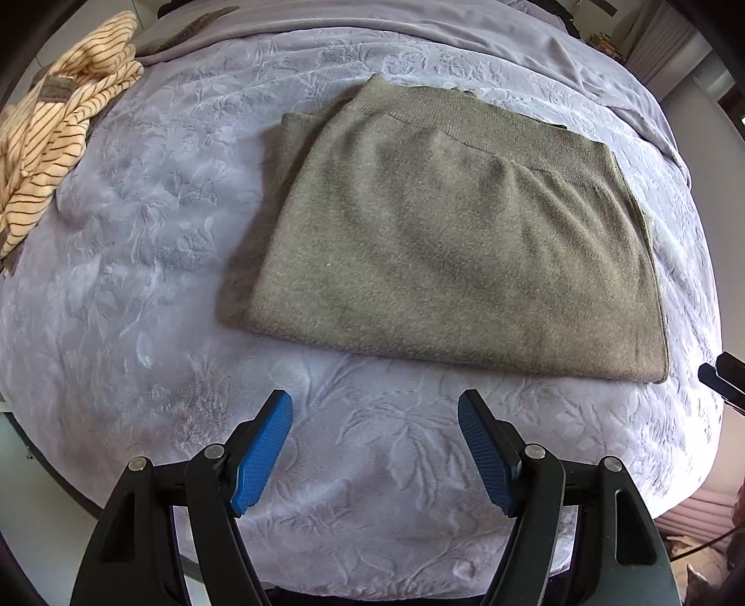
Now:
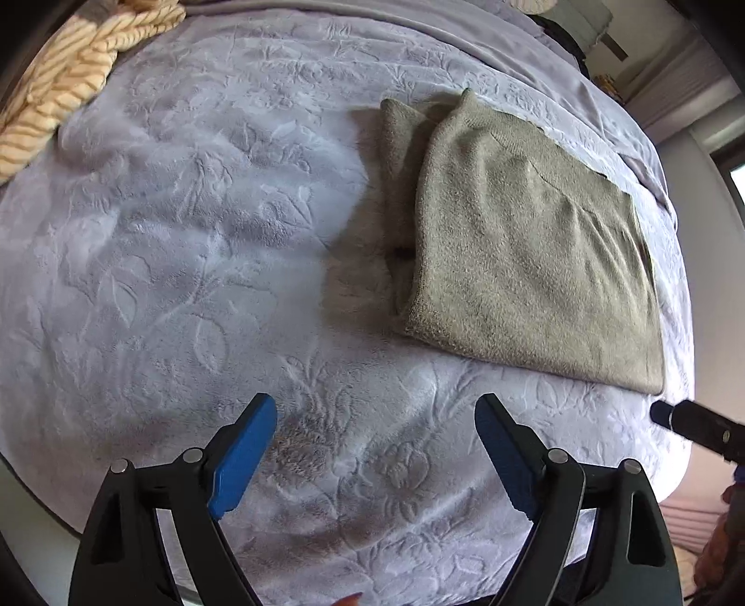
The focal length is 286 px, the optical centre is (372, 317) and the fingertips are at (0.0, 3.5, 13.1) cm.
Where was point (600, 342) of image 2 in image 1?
[547, 324]
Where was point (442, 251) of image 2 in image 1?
[298, 252]
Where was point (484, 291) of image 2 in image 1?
[349, 282]
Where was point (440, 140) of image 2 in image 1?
[322, 140]
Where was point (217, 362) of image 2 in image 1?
[149, 360]
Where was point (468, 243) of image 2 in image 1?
[338, 237]
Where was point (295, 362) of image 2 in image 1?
[197, 358]
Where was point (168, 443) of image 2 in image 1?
[125, 418]
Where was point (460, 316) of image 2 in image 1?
[309, 311]
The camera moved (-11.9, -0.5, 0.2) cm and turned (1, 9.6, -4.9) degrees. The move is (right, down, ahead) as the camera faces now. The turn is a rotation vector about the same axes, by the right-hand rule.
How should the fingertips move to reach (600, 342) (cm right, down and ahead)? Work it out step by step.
In image 1: (547, 324)
Lens distortion: too large to triangulate
Depth: about 20.8 cm
Right of the camera: about 21.8 cm
Down from the camera: about 2.4 cm
Offset = (right, down, depth) - fingertips = (21.8, 2.4, 20.8) - (0.0, 3.5, 13.1) = (21.8, -1.1, 7.7) cm
Between the fingers? no
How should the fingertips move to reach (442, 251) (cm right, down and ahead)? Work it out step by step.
In image 1: (298, 252)
Lens distortion: small
Corrected for the turn = (298, 252) rotated by (-1, -9.6, 4.9) degrees = (251, 245)
Disparity in x = 251 - 442 = -191 px
Pixels from centre = 251 - 372 = -121 px
Depth = (focal length * move right - pixels from centre * move ahead) / disparity = (286 * (-11.9) - (-121) * 0.2) / (-191) = (-3403.4 - (-24.2)) / (-191) = -3379.2 / (-191) = 17.7 cm
Right of the camera: about 4.5 cm
Down from the camera: about -4.2 cm
Offset = (right, down, depth) - fingertips = (4.5, -4.2, 17.7) - (0.0, 3.5, 13.1) = (4.5, -7.7, 4.6) cm
Between the fingers? no
